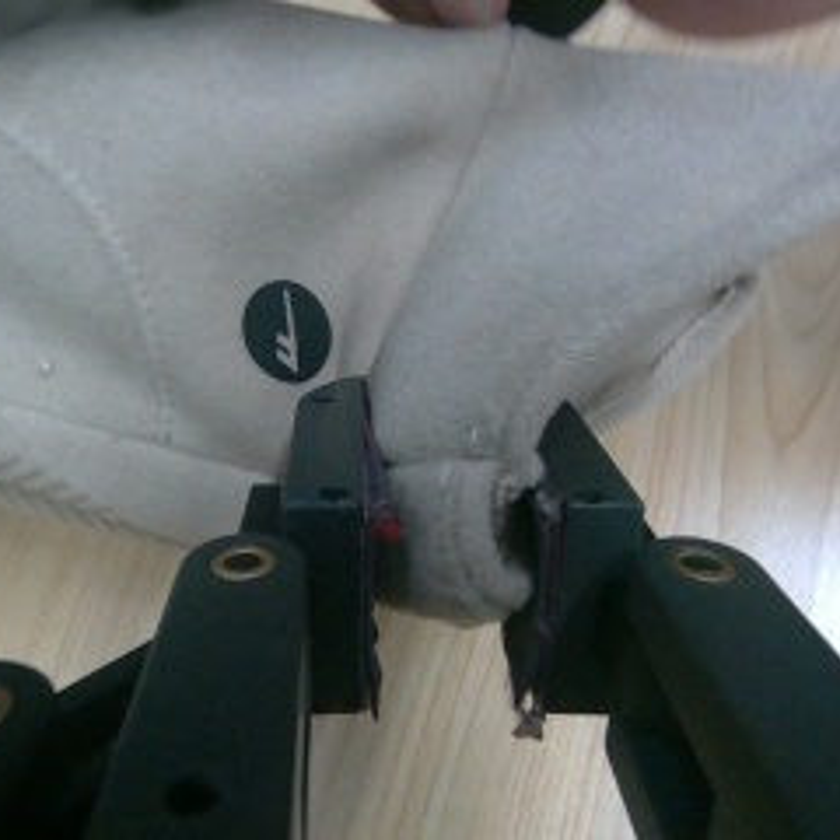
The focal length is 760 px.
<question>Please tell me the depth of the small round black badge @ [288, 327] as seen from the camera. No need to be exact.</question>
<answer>11 cm.</answer>
